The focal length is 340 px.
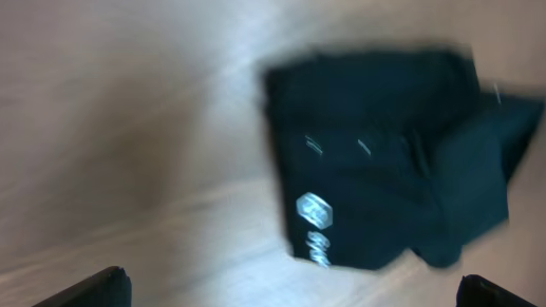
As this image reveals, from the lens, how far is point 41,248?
0.284m

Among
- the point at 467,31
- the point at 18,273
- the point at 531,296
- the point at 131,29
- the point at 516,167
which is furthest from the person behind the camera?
the point at 531,296

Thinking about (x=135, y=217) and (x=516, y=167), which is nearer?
(x=135, y=217)

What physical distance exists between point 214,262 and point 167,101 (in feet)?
0.485

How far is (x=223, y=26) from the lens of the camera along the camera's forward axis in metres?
0.274

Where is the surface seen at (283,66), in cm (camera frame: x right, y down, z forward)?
(0.9, -7.2, 28.9)

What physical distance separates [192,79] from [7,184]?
15.9 centimetres

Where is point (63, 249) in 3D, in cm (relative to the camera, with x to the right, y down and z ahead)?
(-17.0, 7.9, 28.7)

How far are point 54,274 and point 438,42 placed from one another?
39.1cm

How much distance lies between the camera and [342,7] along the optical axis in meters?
0.288

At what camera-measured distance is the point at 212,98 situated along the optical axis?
28.4cm

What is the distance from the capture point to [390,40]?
0.301 m

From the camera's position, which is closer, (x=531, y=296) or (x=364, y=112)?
(x=364, y=112)

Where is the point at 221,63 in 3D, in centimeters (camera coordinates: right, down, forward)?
(-4.1, -7.1, 27.9)

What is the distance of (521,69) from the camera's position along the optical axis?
0.331 meters

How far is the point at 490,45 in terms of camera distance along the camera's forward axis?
1.049 feet

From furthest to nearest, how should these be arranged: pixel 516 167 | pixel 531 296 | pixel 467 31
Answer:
pixel 531 296, pixel 516 167, pixel 467 31

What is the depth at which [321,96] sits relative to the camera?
28.6 centimetres

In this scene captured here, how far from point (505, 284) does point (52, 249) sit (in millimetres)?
481

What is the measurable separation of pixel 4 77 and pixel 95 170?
86mm

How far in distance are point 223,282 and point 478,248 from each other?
28.6cm

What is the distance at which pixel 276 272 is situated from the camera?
32.8cm

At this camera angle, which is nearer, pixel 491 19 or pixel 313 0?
pixel 313 0
